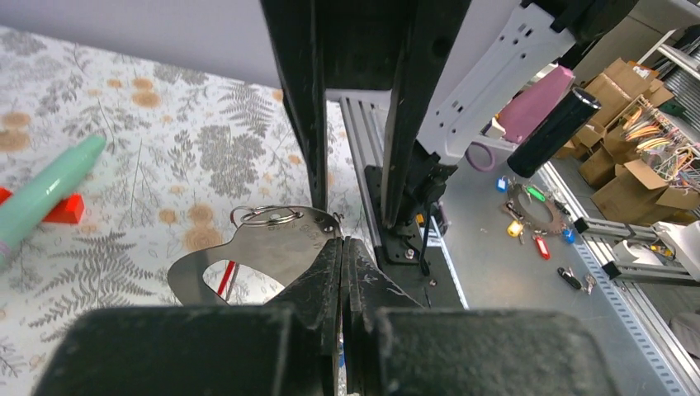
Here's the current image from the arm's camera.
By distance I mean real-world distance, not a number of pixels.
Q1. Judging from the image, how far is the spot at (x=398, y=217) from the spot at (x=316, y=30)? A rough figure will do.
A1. 0.45 meters or so.

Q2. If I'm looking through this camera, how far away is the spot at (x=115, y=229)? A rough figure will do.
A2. The depth is 0.41 meters.

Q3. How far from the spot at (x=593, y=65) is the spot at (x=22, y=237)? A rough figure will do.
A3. It's about 4.48 meters.

